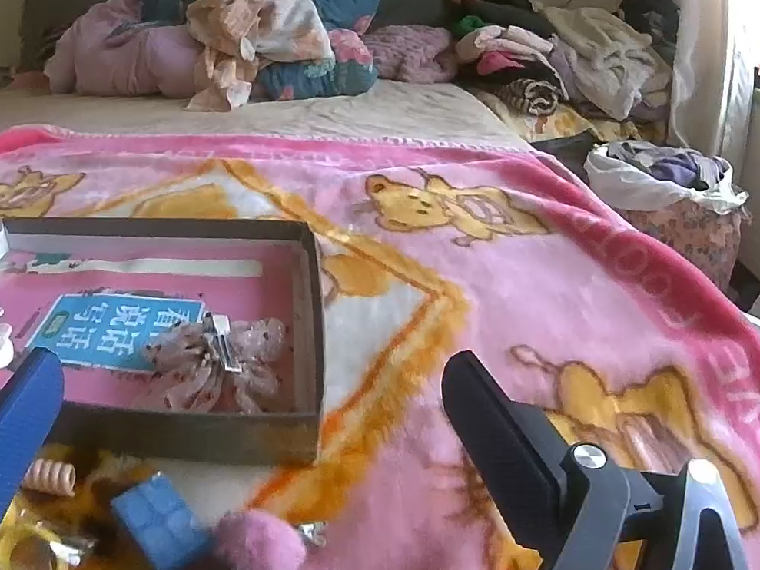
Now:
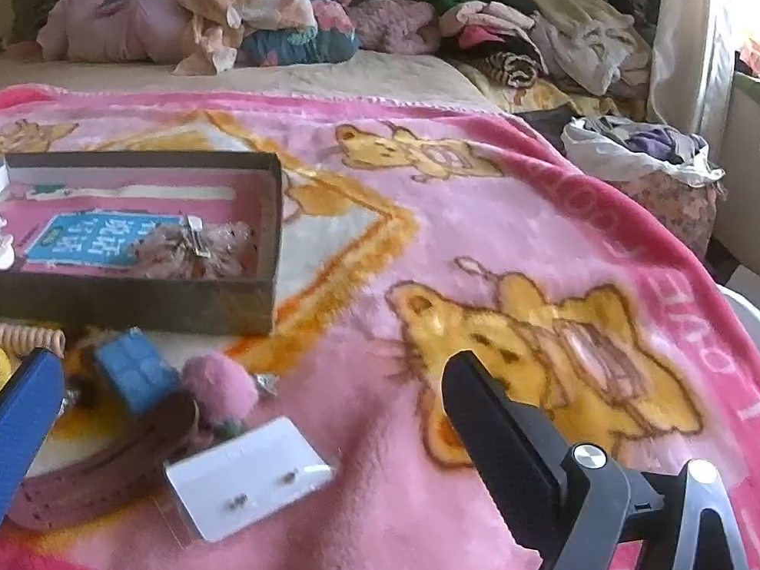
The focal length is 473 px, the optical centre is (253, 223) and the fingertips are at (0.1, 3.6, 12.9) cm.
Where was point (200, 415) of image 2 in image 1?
out of view
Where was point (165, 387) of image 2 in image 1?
[197, 549]
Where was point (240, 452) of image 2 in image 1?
out of view
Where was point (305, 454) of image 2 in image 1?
out of view
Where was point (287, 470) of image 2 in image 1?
out of view
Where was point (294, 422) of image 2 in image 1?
out of view
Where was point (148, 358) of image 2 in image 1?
[175, 511]
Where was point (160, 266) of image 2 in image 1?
[183, 386]
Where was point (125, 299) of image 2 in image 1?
[144, 427]
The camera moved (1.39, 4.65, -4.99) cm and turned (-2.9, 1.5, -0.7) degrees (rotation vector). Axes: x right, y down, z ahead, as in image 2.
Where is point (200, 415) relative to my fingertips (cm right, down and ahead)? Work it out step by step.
In image 1: out of view, so can't triangulate
Estimated depth ~ 20.2 cm
Right of the camera ~ -2.4 cm
Down from the camera ~ 8.8 cm
From the fingertips = (right, down, depth) - fingertips = (-2.4, 8.8, 20.2) - (0.1, 3.6, 12.9) = (-2.5, 5.2, 7.3) cm
Would the fingertips close on that exact spot? no
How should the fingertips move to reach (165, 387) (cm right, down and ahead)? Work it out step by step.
In image 1: (197, 549)
Lens distortion: too large to triangulate
Estimated depth ~ 21.5 cm
Right of the camera ~ -4.2 cm
Down from the camera ~ 7.9 cm
From the fingertips = (right, down, depth) - fingertips = (-4.2, 7.9, 21.5) - (0.1, 3.6, 12.9) = (-4.3, 4.3, 8.6) cm
Would the fingertips close on that exact spot? no
